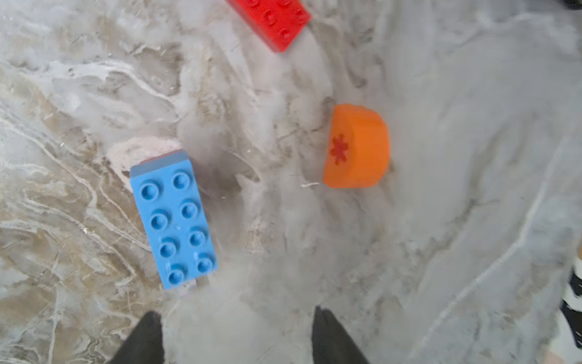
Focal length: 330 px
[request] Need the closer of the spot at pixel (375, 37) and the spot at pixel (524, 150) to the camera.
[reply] spot at pixel (375, 37)
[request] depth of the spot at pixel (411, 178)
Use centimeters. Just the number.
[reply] 34.3
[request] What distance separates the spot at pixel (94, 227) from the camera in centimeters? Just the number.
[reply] 22.9
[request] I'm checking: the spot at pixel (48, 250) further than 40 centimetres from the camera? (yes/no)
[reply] no
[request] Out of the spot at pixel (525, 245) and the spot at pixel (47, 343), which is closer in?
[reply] spot at pixel (47, 343)
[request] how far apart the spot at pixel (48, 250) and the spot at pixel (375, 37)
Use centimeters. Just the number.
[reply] 29.3
